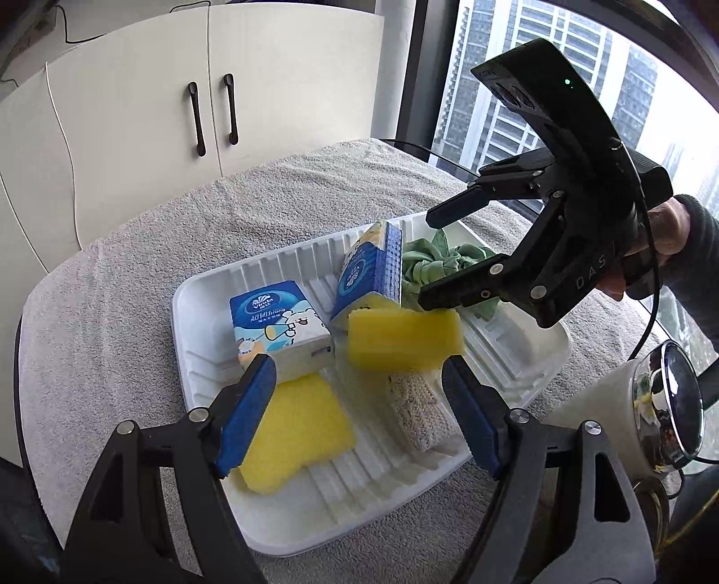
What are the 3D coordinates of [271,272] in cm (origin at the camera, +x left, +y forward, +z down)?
(6.9, 21.5, -1.2)

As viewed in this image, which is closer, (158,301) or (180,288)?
(180,288)

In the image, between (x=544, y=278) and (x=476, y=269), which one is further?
(x=476, y=269)

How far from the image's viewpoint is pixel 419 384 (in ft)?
0.521

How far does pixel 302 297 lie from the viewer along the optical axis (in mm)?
179

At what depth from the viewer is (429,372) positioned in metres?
0.167

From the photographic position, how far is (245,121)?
389mm

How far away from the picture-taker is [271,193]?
328mm

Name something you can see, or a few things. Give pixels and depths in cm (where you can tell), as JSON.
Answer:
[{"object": "thin yellow sheet", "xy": [297, 431], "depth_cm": 13.1}, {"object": "thick yellow sponge", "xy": [404, 342], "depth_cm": 14.9}, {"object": "grey towel", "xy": [113, 292]}, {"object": "flat tissue pack", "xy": [279, 328], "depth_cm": 14.8}, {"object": "white tray", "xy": [189, 360], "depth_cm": 14.6}, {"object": "bunched green cloth", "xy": [440, 265], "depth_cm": 19.6}]

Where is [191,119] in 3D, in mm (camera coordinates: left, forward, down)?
(259, 317, -262)

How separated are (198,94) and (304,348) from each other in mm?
424

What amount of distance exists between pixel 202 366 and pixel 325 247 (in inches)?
5.32

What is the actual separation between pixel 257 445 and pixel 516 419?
12.2 centimetres

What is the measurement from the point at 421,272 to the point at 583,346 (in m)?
0.203

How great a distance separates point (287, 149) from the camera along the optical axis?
48.9cm

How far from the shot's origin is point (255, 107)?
15.07 inches

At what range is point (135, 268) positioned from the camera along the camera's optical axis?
22.5cm
